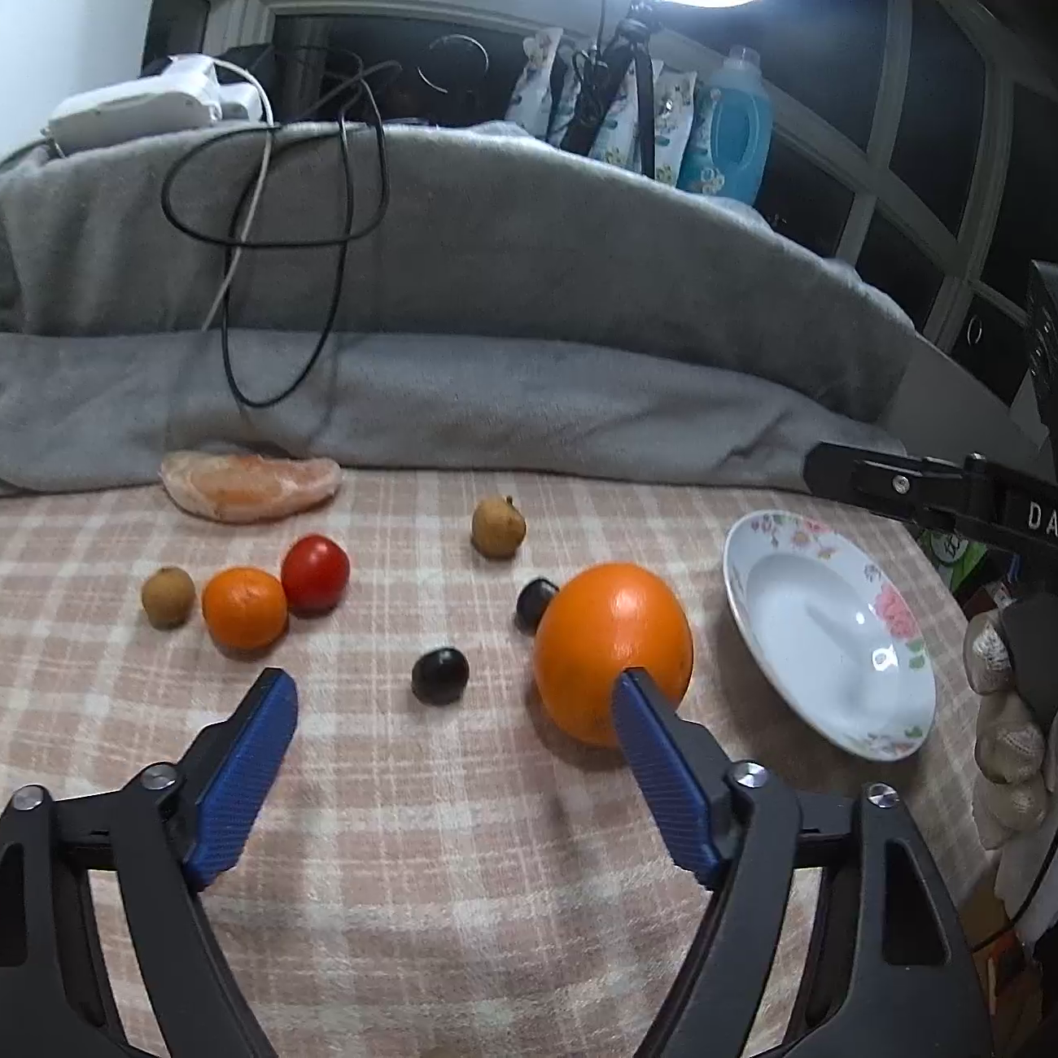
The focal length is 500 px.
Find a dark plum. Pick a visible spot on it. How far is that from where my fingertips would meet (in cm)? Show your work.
Where the fingertips would meet: pixel (454, 671), depth ≈ 13.1 cm
Dark plum: pixel (440, 674), depth ≈ 19.0 cm
Forward = object depth - fingertip depth = 19.0 - 13.1 = 5.9 cm
Right of the fingertips ≈ -0.5 cm
Down from the fingertips ≈ 1.7 cm
Straight-line distance = √(forward² + right² + down²) = √(5.9² + (-0.5)² + 1.7²) = 6.2 cm
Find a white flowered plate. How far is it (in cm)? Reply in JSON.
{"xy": [828, 636], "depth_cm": 24.6}
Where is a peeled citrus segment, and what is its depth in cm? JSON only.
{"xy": [248, 485], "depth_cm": 23.9}
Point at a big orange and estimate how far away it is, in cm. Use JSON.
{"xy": [612, 647], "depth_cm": 16.4}
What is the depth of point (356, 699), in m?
0.193
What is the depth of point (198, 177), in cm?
20.2
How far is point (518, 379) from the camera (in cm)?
29.1
